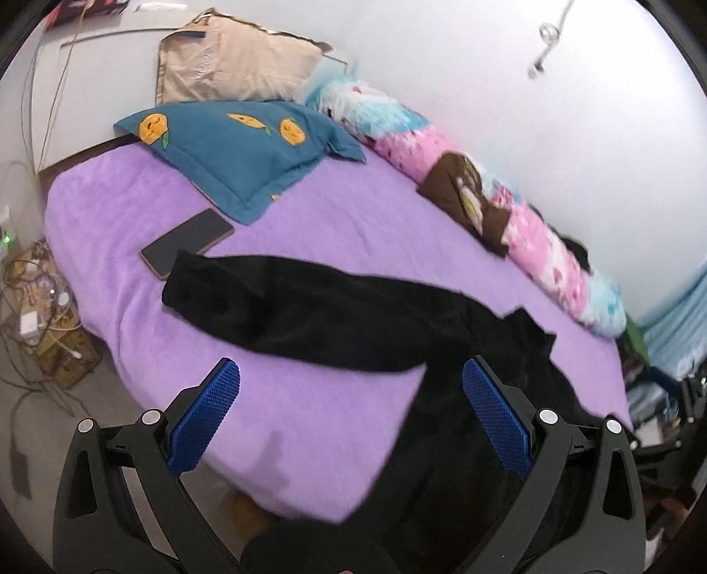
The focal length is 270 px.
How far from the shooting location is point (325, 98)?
3.232ft

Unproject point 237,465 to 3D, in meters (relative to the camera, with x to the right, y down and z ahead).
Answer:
(-0.124, 0.196, 0.238)

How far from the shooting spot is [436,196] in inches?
36.11

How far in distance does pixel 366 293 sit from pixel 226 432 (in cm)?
30.1

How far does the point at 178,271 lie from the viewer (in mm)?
299

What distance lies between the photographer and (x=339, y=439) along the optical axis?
0.296 metres

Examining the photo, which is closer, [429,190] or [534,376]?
[534,376]

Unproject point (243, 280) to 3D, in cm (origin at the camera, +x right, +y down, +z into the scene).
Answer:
(-14.1, -1.1, 34.5)

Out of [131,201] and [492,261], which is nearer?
[131,201]

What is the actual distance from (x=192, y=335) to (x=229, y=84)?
2.330ft

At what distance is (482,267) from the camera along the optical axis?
0.789m

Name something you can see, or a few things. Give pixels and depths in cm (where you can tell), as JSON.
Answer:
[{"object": "phone", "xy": [185, 247]}, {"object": "black jacket", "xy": [449, 419], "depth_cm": 36.2}, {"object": "purple bed", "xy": [363, 230], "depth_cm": 61.4}]

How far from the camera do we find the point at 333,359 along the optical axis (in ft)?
1.168

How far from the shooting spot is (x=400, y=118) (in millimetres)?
970

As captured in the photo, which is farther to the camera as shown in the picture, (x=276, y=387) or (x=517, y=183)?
(x=517, y=183)

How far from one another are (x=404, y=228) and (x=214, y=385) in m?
0.687

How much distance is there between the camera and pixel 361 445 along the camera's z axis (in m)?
0.300

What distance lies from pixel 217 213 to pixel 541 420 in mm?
507
